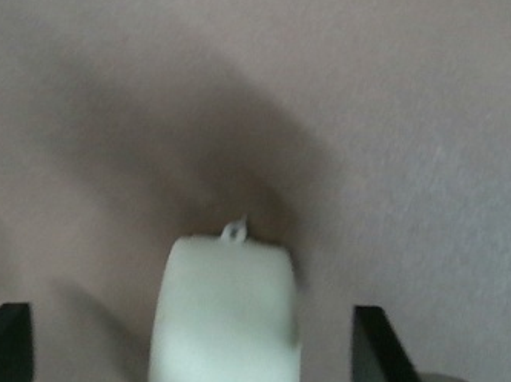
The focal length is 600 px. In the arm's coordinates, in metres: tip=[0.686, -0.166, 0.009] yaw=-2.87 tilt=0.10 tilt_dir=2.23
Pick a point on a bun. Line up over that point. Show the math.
Bun: at (224, 352)
Going straight down, the gripper lands at: (191, 344)
Error right in the picture ≈ 0.008 m
Error up in the picture ≈ 0.015 m
Picture right, in the arm's axes = (cos(yaw), sin(yaw)) = (cos(-2.87), sin(-2.87)) = (-0.963, -0.268)
Picture up, in the arm's axes = (-sin(yaw), cos(yaw)) = (0.268, -0.963)
Move = error right × picture right + error up × picture up = 0.008 × (-0.963, -0.268) + 0.015 × (0.268, -0.963) = (-0.004, -0.017) m
Target = tip + move = (0.686, -0.166) + (-0.004, -0.017) = (0.682, -0.183) m
Length of the move = √((-0.004)² + (-0.017)²) = 0.017 m
Already lined up (within 0.02 m)? 0.017 < 0.02, so yes
